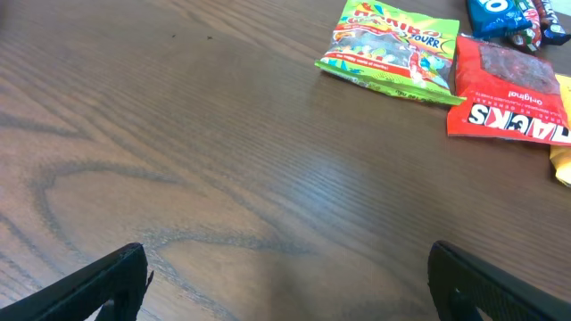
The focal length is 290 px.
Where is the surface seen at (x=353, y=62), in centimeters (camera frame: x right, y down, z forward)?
(6.9, -9.3, 28.0)

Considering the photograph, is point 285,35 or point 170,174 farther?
point 285,35

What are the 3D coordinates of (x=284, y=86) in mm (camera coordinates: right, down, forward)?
(1, -71, 284)

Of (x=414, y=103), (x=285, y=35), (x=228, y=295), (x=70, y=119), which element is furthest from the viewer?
(x=285, y=35)

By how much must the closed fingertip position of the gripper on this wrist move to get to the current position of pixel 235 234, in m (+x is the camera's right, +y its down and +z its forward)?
(-0.033, 0.017, 0.105)

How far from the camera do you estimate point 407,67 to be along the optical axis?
283 millimetres

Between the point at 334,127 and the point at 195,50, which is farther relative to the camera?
the point at 195,50

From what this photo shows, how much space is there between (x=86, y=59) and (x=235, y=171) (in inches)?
7.47

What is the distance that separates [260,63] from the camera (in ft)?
0.982

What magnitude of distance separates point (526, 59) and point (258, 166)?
1.041 feet

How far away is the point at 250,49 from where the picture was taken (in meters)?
0.310

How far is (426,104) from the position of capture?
0.965 feet

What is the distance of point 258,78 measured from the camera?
0.286 m

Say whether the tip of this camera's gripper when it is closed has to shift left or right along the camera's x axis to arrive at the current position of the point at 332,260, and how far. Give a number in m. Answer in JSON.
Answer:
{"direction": "right", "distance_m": 0.034}

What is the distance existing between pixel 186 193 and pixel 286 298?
10.0 cm

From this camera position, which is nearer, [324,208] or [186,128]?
[324,208]

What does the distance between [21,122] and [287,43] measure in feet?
0.835

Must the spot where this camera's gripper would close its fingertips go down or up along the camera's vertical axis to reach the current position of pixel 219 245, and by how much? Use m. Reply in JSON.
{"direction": "down", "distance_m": 0.023}

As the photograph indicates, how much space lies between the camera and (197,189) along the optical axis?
21.5 centimetres

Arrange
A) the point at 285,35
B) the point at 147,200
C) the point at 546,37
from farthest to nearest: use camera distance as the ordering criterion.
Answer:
the point at 546,37
the point at 285,35
the point at 147,200

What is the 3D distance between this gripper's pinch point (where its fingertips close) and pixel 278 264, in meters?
0.104

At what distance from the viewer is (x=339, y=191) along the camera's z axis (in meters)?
0.228

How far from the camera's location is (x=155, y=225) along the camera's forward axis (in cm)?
19.7

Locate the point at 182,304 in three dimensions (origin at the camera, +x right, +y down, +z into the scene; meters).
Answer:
(-0.060, 0.087, 0.173)

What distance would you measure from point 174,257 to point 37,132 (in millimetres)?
154

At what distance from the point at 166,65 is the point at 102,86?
0.198 ft

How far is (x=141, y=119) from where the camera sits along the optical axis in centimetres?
24.3
